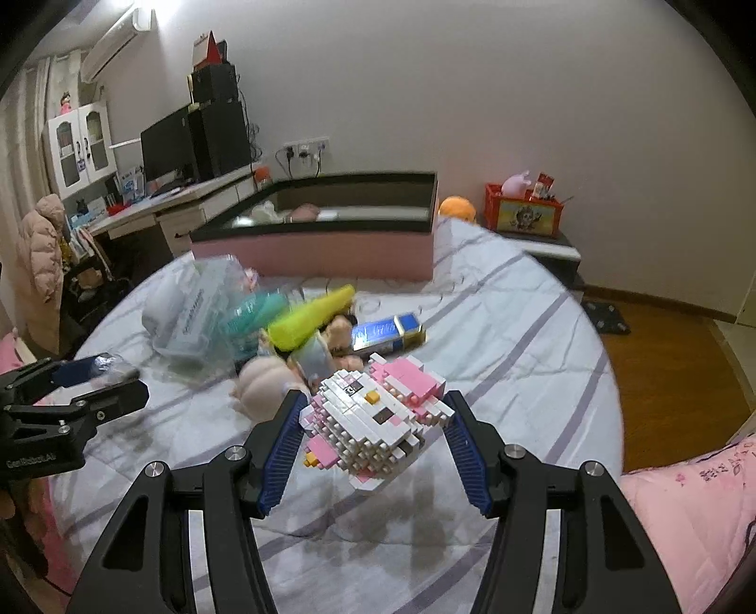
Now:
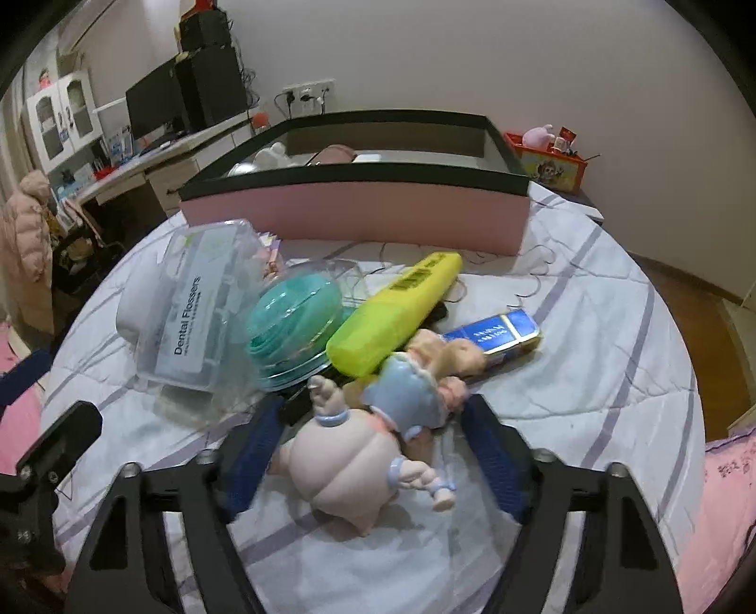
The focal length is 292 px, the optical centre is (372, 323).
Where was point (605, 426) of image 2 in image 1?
[475, 391]
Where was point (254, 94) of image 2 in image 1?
[257, 148]
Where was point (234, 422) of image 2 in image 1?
[213, 382]
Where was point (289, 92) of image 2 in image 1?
[289, 148]
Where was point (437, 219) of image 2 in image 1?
[366, 258]
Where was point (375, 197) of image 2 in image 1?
[323, 244]
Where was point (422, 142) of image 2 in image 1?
[383, 199]
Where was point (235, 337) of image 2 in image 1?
[220, 325]
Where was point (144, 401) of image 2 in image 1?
[155, 375]
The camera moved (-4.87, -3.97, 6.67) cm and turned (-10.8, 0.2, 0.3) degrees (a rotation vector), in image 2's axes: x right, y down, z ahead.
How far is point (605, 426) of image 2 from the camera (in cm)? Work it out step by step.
In image 1: (475, 391)
Lens distortion: too large to triangulate
Depth by eye ≈ 9.8 cm
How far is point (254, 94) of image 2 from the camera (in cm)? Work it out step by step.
In image 1: (257, 148)
Lens distortion: too large to triangulate
Depth by eye ≈ 96.5 cm
